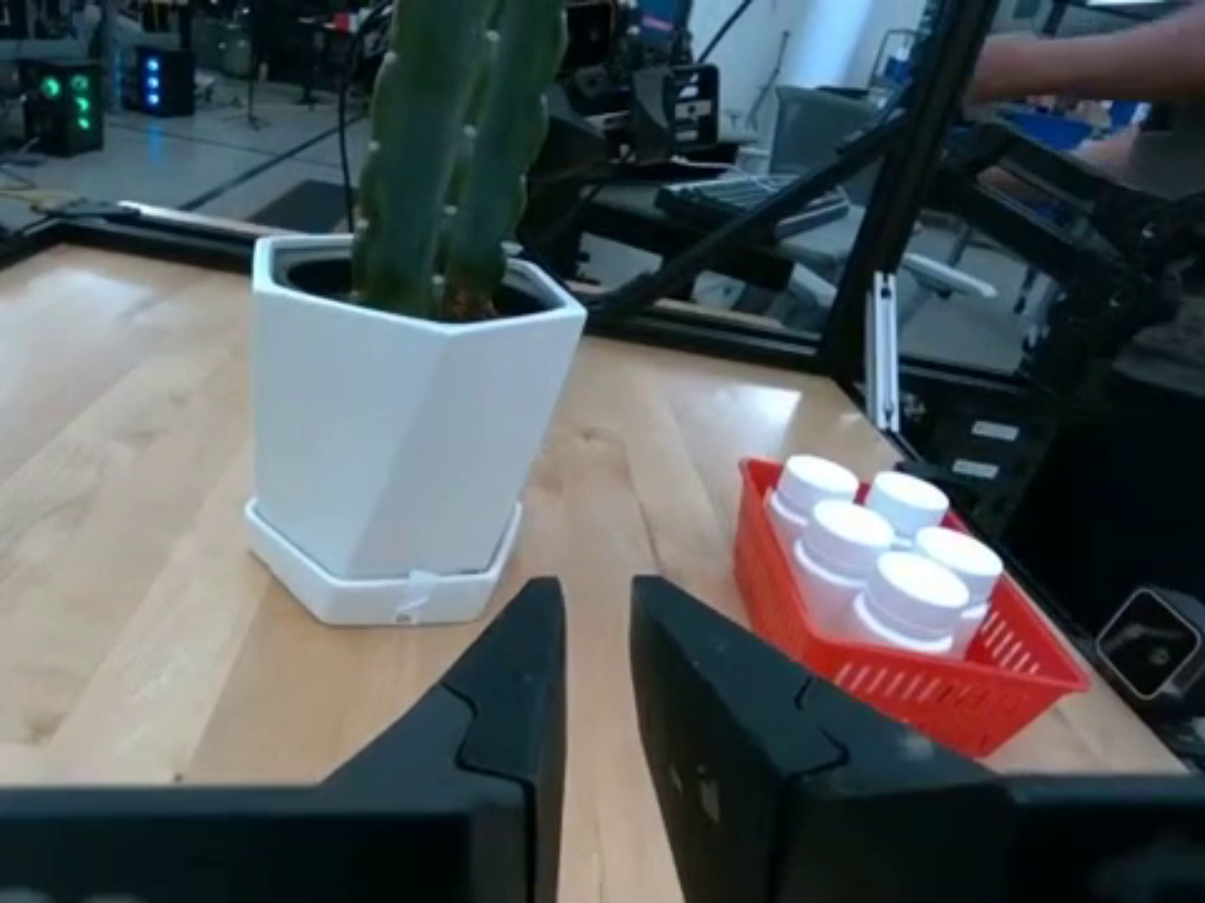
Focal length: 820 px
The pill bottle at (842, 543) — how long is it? 5.2 cm
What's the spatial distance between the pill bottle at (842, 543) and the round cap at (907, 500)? 6.6 cm
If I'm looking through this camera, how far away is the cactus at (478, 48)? 28.0 cm
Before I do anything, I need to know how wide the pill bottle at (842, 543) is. 3.5 cm
